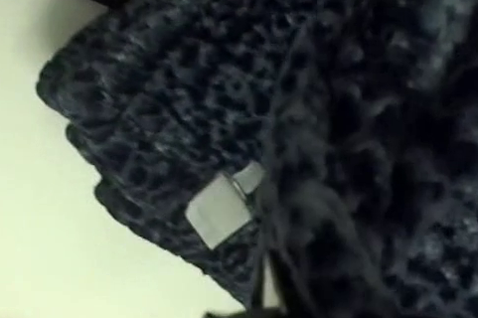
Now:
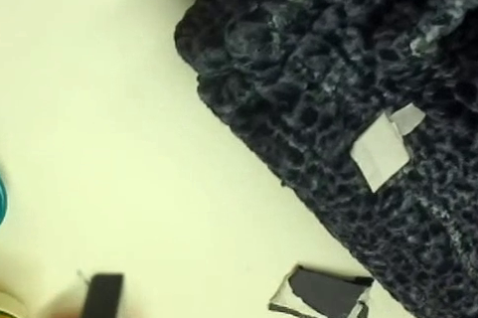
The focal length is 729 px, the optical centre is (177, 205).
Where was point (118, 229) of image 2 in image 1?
[18, 276]
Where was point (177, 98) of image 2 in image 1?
[66, 142]
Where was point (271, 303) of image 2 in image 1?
out of view
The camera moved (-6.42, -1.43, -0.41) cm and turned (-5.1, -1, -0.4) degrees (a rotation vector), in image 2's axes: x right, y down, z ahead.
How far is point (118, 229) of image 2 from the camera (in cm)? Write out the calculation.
Match in image 1: (18, 276)
Lens distortion: small
With the camera's turn undone = (18, 276) rotated by (5.1, 1, 0.4) degrees = (32, 210)
Shift in x = 32 - 118 = -86 px
Pixels from centre = 32 - 177 = -145 px
Depth = (focal length * move right - pixels from centre * move ahead) / shift = (729 * (-6.42) - (-145) * (-0.41)) / (-86) = (-4680.18 - 59.45) / (-86) = -4739.63 / (-86) = 55.1 cm
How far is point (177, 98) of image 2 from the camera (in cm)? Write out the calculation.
Match in image 1: (66, 142)
Lens distortion: small
With the camera's turn undone = (66, 142) rotated by (5.1, 1, 0.4) degrees = (78, 75)
Shift in x = 78 - 177 = -99 px
Pixels from centre = 78 - 177 = -99 px
Depth = (focal length * move right - pixels from centre * move ahead) / shift = (729 * (-6.42) - (-99) * (-0.41)) / (-99) = (-4680.18 - 40.59) / (-99) = -4720.77 / (-99) = 47.7 cm
